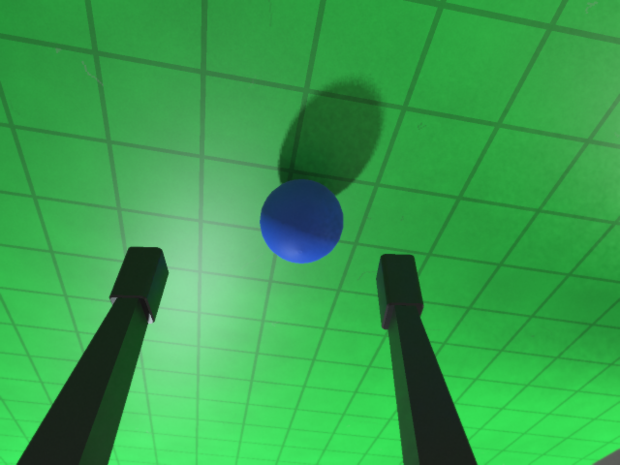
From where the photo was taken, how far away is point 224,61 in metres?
0.188

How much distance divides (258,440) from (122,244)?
0.932ft

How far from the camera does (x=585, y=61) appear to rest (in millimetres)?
184

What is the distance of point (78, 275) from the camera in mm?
287

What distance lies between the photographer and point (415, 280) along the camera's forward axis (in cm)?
14.2

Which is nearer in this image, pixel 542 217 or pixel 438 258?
pixel 542 217

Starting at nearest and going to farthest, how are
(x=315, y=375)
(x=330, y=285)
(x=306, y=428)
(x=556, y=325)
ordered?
(x=330, y=285) < (x=556, y=325) < (x=315, y=375) < (x=306, y=428)

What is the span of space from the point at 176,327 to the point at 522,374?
0.261 metres

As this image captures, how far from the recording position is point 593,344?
12.76 inches

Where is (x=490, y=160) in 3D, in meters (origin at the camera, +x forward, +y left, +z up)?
(0.218, -0.085, 0.034)

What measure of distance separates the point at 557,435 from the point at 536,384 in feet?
0.360

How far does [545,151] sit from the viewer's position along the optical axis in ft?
0.701

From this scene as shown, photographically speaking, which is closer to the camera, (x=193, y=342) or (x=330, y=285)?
(x=330, y=285)

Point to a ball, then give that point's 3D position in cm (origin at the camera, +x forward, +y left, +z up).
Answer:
(301,221), at (20.1, 0.4, 0.5)

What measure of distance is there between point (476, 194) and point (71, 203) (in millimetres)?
209

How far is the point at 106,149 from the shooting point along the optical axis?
0.721 feet

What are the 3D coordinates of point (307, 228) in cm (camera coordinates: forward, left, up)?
(20.2, 0.1, 0.2)

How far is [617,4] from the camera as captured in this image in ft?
0.553
